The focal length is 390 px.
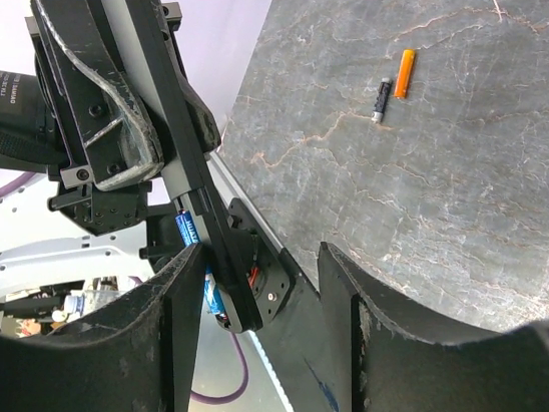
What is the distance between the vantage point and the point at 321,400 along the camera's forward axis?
0.39 metres

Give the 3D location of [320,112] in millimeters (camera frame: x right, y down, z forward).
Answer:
(54, -110, 463)

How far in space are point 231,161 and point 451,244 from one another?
409 mm

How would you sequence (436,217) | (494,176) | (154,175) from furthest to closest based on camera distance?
(436,217)
(494,176)
(154,175)

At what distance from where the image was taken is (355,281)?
0.338 feet

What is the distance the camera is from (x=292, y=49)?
53.5 centimetres

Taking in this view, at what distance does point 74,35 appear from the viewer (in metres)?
0.17

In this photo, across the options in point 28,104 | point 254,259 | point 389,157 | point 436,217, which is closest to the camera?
point 28,104

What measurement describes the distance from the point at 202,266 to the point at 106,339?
74 mm

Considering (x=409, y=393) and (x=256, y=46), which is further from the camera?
(x=256, y=46)

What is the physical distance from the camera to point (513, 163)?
0.891 ft

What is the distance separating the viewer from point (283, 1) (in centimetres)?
57.3

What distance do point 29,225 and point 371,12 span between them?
39.6 cm

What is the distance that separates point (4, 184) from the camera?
1.093 ft

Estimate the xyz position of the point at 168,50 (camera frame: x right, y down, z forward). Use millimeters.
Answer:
(-38, -56, 140)

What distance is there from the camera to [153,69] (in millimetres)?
135

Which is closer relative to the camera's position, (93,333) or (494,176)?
(93,333)

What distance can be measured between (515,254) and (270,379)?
31.6 cm

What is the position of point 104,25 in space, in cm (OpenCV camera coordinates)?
(-8.1, -8.6, 18.3)

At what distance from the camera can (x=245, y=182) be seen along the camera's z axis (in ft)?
1.94

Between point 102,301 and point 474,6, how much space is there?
77.9 centimetres

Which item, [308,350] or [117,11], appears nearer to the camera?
[117,11]

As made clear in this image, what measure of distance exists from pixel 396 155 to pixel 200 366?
46.6cm
